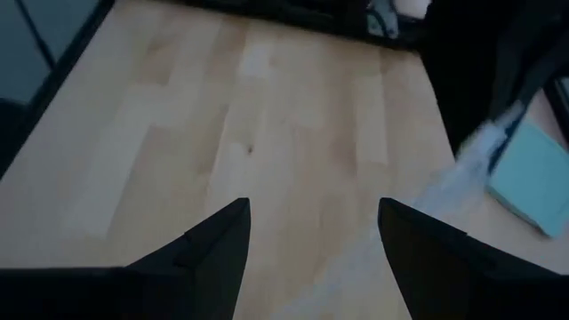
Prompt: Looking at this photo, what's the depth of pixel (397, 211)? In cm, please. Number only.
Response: 9.2

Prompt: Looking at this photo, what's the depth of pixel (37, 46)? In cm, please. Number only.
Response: 38.2

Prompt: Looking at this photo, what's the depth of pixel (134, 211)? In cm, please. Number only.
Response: 30.0

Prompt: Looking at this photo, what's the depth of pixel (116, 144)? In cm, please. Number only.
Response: 33.2

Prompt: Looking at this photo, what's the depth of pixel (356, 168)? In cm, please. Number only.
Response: 37.0

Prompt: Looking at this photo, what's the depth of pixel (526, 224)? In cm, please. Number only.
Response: 37.3

